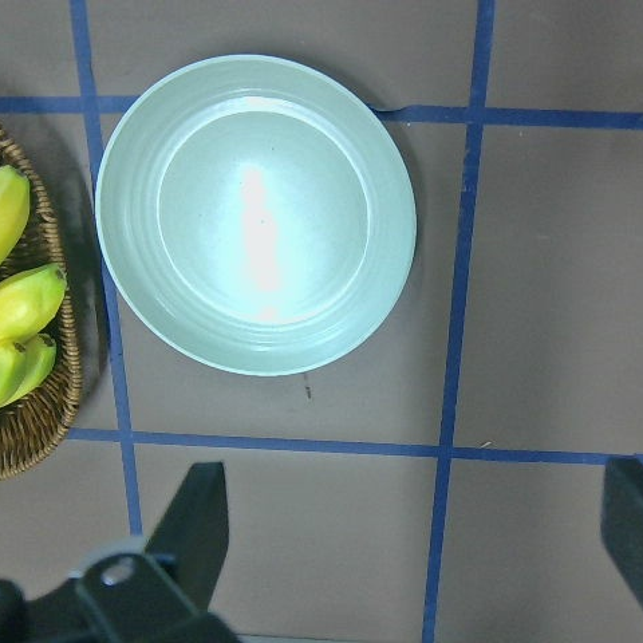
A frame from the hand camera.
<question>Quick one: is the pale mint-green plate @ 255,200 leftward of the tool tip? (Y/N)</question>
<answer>Y</answer>
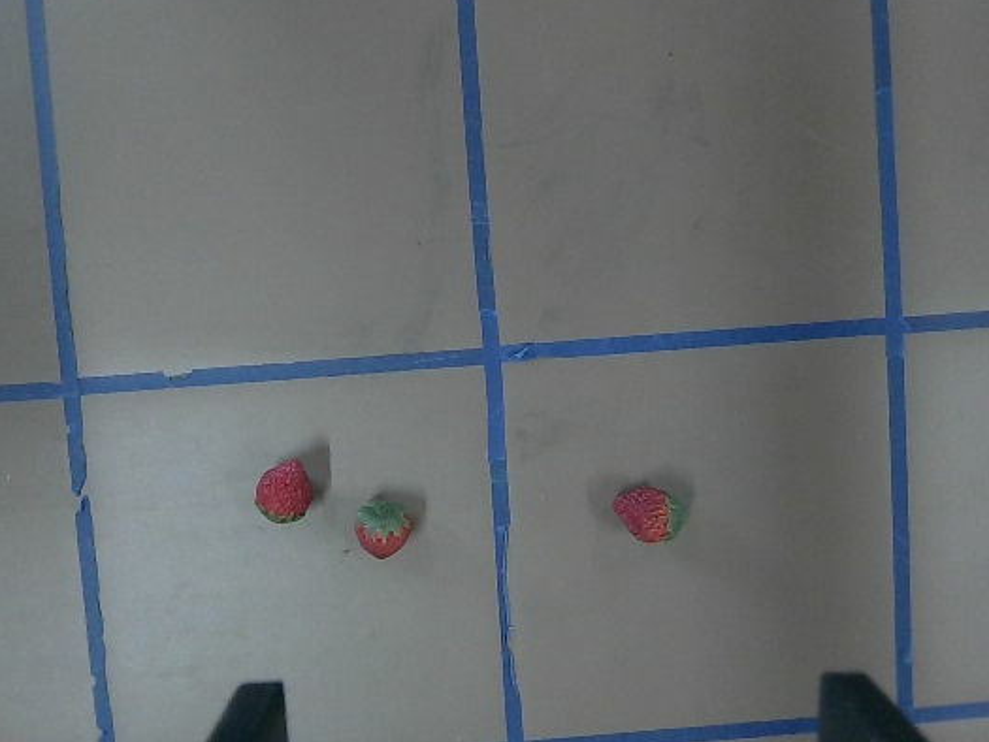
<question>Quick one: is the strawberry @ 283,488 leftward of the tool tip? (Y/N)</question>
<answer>Y</answer>
